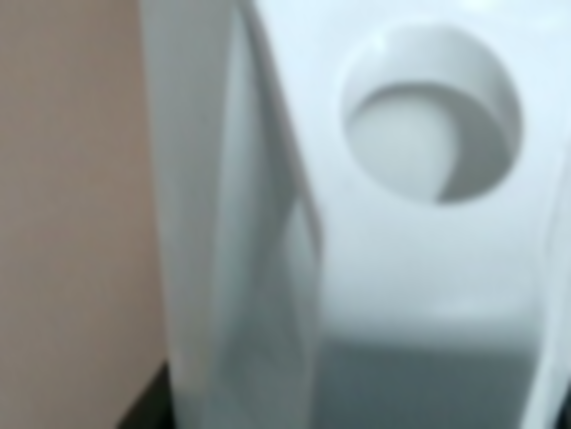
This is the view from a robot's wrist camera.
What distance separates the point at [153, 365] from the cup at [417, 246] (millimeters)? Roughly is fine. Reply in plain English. It comes to 387 millimetres.
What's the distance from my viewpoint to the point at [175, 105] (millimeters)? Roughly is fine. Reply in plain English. Roughly 153 millimetres from the viewpoint.
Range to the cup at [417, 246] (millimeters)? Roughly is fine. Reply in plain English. About 129 millimetres.
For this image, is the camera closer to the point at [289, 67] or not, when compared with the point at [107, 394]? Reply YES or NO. YES
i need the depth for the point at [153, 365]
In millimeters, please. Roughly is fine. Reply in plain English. Estimated at 495 millimetres.
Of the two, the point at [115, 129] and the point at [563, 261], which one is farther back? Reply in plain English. The point at [115, 129] lies farther out.
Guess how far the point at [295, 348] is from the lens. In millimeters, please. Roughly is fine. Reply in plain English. About 151 millimetres from the camera.
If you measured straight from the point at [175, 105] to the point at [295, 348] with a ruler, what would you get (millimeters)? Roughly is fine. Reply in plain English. Approximately 51 millimetres.
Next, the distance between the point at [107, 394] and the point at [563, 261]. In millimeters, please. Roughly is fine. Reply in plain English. Around 394 millimetres.
